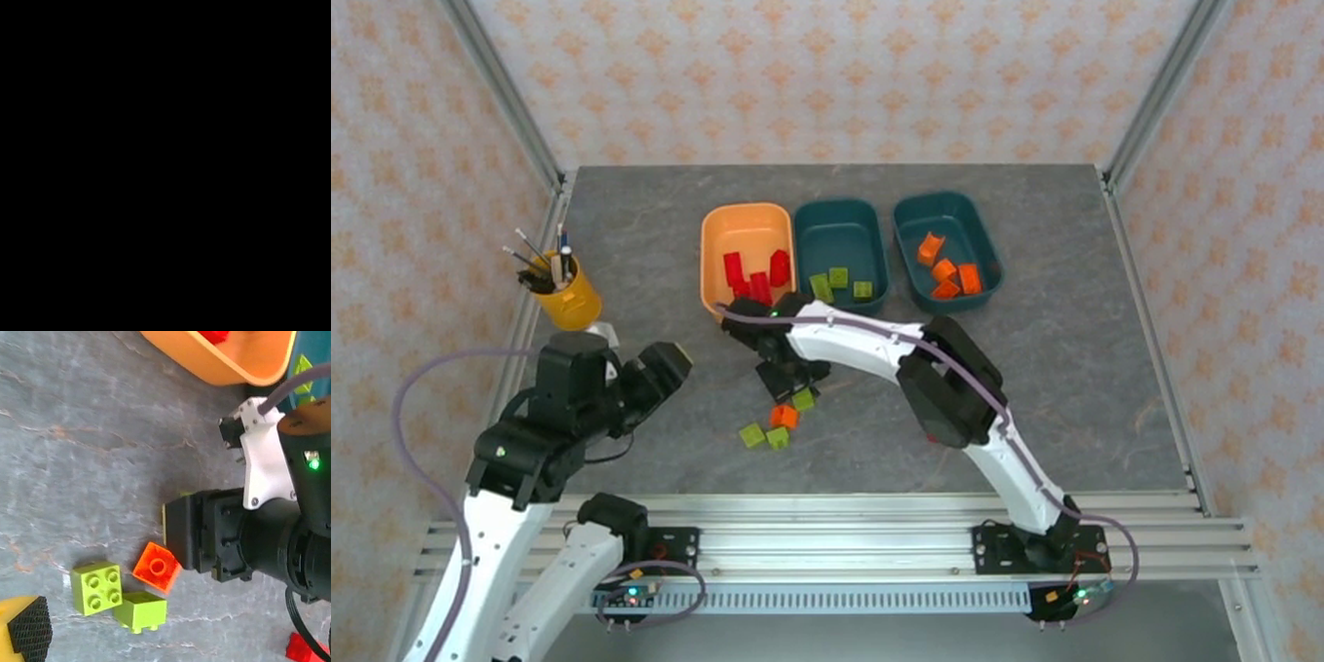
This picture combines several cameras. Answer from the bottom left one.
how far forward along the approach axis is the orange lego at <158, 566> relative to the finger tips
187 mm
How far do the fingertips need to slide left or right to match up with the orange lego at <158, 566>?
27 mm left
